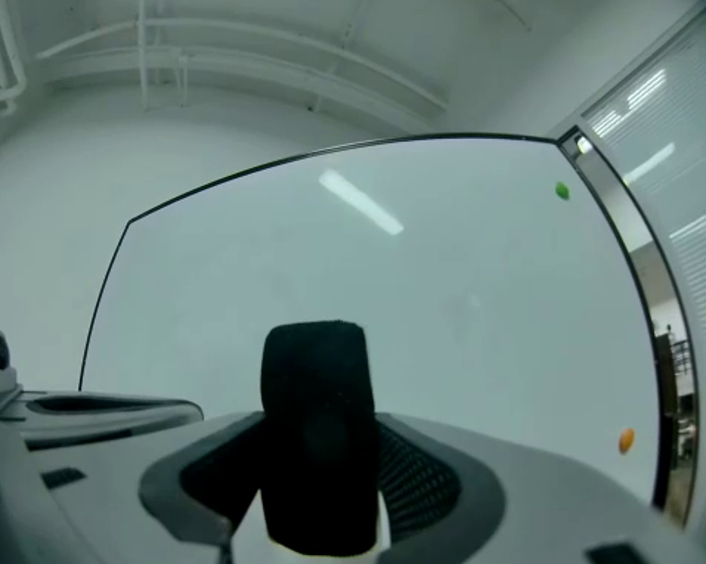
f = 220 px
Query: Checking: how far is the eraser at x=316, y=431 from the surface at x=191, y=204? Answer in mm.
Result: 562 mm
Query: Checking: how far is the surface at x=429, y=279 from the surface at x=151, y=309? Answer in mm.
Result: 484 mm
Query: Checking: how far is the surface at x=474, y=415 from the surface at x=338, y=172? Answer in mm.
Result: 420 mm
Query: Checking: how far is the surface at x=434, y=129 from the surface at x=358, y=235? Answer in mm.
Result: 2132 mm
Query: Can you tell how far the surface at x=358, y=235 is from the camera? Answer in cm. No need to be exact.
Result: 32 cm
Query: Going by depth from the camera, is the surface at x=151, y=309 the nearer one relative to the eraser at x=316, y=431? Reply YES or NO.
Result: NO
